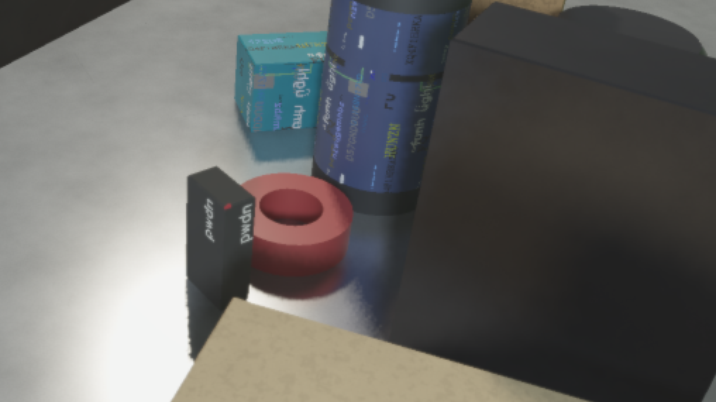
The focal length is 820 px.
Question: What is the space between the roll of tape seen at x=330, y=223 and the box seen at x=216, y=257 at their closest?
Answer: Approx. 1.4 cm.

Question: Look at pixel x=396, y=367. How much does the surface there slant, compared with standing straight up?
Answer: Approx. 90°.

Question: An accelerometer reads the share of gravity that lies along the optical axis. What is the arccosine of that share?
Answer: Approx. 56°.

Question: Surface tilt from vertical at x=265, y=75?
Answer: Approx. 0°.

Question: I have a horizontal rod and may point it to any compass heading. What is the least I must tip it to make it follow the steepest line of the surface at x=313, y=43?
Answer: Approx. 0°.

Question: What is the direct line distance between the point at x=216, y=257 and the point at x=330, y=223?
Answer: Approx. 6.8 cm.

